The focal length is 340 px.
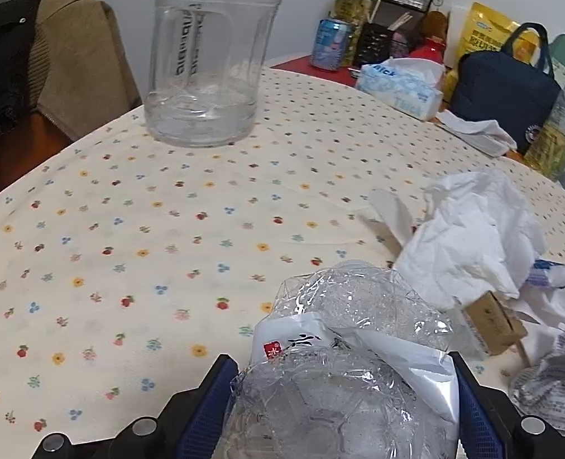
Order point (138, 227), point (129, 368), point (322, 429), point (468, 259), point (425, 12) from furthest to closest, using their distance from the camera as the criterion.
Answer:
point (425, 12) > point (138, 227) > point (468, 259) > point (129, 368) > point (322, 429)

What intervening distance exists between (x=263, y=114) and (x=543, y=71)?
67.3 centimetres

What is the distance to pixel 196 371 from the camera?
157 mm

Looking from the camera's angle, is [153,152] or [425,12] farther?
[425,12]

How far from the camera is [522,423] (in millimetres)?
57

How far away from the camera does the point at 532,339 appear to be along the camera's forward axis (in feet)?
0.634

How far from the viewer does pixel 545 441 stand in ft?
0.160

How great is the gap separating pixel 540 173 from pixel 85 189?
71.5 centimetres

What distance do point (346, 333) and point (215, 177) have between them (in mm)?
214

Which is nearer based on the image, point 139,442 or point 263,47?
point 139,442

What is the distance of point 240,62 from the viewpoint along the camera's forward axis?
0.295m

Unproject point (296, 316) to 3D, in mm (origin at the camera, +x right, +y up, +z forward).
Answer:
(4, -29, 112)

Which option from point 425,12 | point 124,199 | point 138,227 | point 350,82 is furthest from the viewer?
point 425,12

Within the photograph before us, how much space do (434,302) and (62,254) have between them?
0.250 metres

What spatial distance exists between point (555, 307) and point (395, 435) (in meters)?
0.197

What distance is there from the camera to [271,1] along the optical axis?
0.864 ft

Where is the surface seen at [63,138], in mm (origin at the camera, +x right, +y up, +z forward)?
(-325, 140, 419)

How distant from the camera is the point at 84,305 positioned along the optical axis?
0.564 feet

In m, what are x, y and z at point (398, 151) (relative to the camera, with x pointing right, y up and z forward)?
(0.141, 0.100, 0.403)

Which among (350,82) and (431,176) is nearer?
(431,176)

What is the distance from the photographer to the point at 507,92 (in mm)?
543

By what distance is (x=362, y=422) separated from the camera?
8.6 cm

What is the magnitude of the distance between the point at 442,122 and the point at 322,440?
62.8cm
